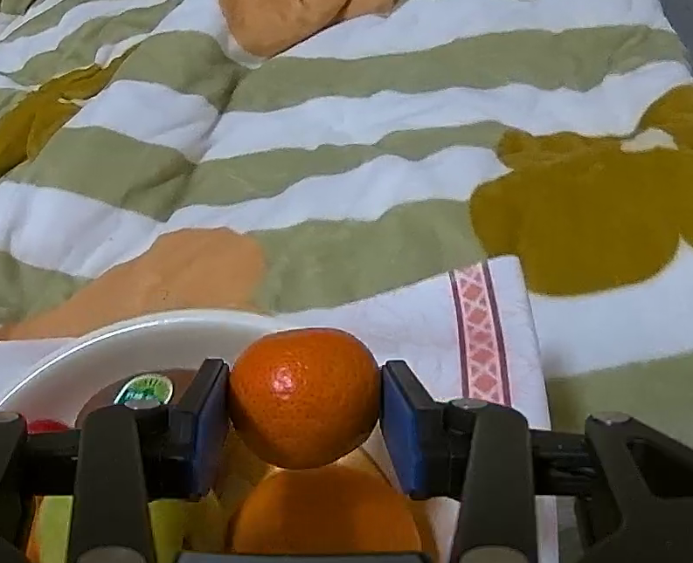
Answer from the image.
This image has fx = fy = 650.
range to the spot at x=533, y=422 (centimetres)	22.7
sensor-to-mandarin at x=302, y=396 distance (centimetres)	13.0
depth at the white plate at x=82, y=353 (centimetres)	23.3
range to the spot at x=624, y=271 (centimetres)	35.7
